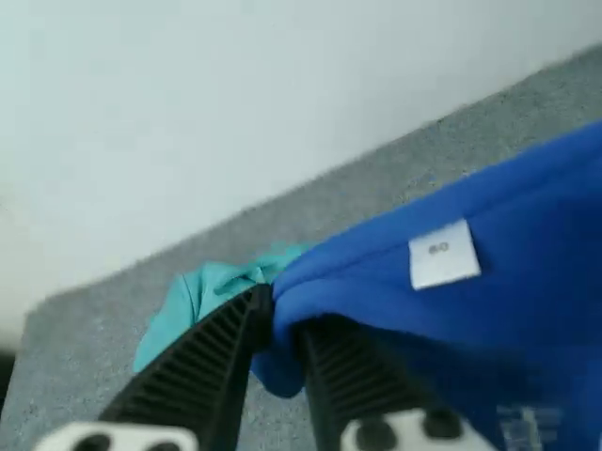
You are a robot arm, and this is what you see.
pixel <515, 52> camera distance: 522 millimetres
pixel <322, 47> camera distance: 468 millimetres
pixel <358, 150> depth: 572 millimetres
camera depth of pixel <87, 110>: 457 millimetres
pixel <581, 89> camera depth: 501 millimetres
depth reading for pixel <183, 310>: 476 millimetres
